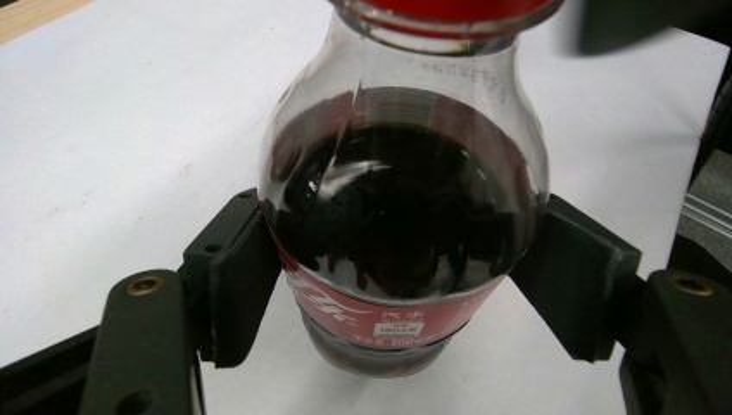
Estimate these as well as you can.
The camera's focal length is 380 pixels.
the spot at (401,173) depth estimate (inches):
2.6
real distance the small cola bottle at (406,215) to the spot at (649,296) (inches):
1.8
measured depth of the spot at (385,158) (inches):
2.6
the small cola bottle at (406,215) range from camera (inches):
2.7
viewer distance to the spot at (649,296) (inches):
2.6
